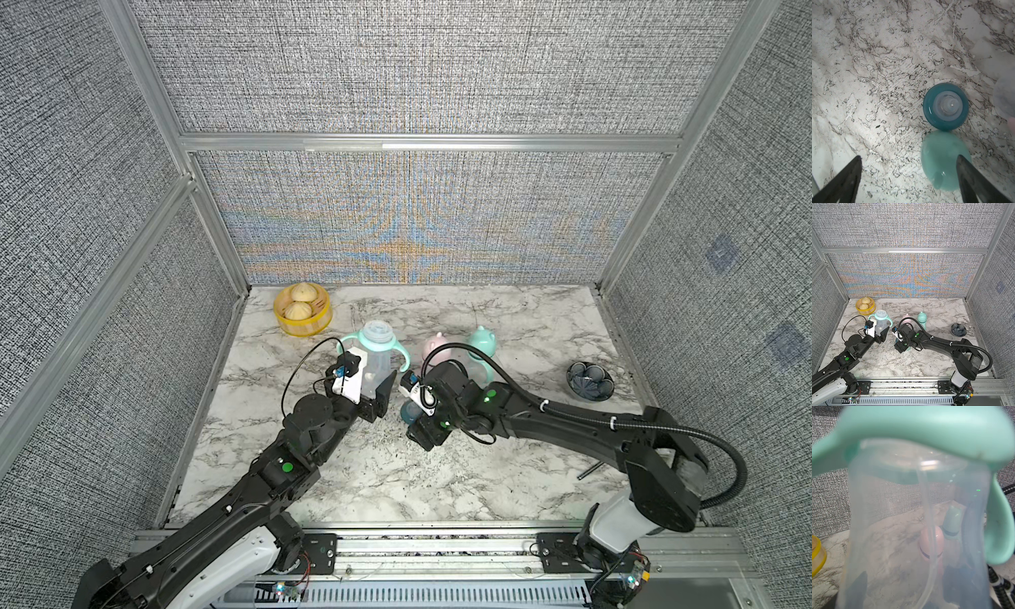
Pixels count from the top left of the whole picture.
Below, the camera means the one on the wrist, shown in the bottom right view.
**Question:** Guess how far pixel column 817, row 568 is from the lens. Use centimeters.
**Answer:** 34.6 cm.

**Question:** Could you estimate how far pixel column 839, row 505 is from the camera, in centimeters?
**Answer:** 50.8 cm.

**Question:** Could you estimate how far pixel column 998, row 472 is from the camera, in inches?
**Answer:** 26.5 in.

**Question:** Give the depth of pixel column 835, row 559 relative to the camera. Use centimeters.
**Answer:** 38.9 cm.

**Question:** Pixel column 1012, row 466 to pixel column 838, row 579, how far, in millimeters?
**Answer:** 896 mm.

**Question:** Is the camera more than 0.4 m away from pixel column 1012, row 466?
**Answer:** Yes.

